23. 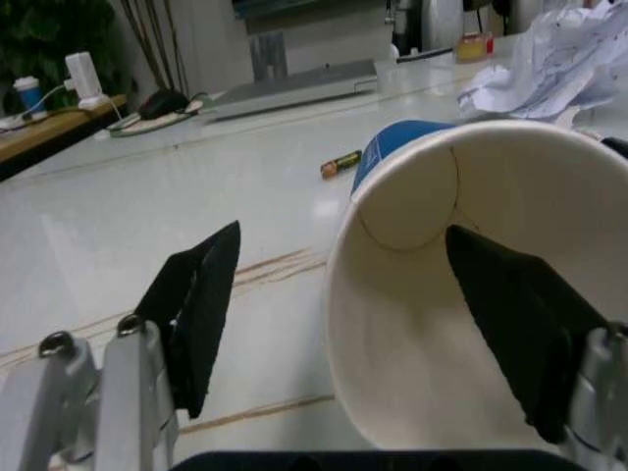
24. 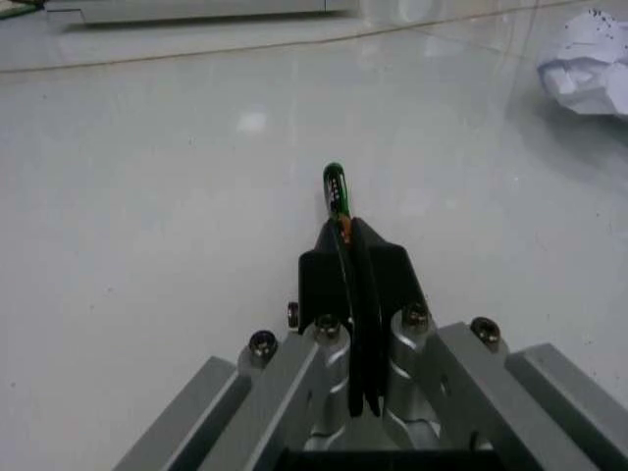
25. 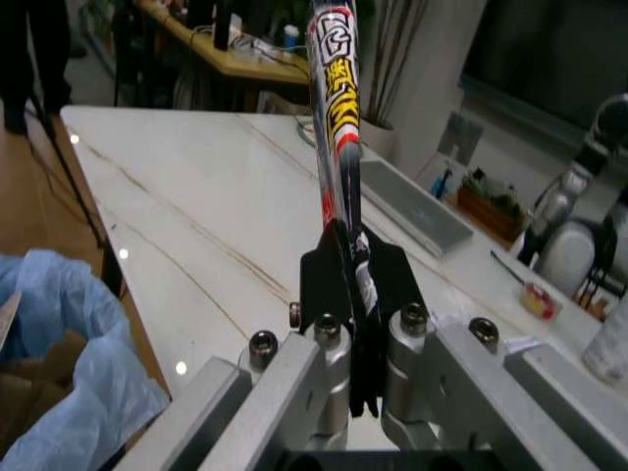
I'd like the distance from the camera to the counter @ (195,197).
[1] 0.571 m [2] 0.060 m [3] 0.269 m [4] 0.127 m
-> [1]
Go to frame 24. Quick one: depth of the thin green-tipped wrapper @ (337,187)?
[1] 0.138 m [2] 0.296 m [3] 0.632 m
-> [1]
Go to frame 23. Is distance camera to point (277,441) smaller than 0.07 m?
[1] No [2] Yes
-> [1]
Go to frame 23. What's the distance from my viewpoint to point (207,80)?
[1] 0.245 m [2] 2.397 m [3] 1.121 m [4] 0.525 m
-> [2]
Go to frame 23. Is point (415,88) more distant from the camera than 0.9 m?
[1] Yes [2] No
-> [2]
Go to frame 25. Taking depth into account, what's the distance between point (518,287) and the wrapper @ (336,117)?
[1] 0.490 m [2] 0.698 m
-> [2]
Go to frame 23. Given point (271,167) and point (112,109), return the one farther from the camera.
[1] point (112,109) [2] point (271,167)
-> [1]
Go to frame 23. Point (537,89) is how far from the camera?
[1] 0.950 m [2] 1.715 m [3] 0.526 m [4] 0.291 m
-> [4]
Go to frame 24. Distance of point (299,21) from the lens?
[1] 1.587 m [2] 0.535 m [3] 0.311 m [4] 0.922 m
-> [3]
